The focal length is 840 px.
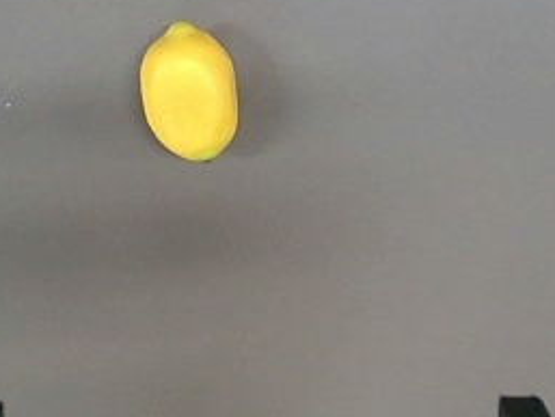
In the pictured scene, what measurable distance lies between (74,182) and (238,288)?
140 mm

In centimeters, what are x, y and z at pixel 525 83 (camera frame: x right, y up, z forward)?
(17.0, 8.6, 56.0)

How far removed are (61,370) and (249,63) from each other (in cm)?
27.0

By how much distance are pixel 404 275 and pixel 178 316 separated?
16.8 cm

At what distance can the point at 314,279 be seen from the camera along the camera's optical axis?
612 millimetres

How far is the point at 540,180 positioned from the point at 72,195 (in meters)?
0.331

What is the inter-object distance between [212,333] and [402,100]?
220 mm

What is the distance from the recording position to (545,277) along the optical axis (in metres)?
0.600

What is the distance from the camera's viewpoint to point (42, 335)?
25.09 inches

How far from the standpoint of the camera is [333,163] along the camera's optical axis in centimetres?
58.6

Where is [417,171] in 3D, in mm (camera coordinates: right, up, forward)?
(98, 26, 583)

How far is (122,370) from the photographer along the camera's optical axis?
0.642 meters

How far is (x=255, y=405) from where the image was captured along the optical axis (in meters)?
0.643

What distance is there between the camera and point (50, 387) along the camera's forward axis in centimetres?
64.9

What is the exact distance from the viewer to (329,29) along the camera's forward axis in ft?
1.833

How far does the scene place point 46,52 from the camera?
1.889ft

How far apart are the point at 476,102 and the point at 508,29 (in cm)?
5.4

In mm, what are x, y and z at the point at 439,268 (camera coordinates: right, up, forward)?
(116, -42, 603)
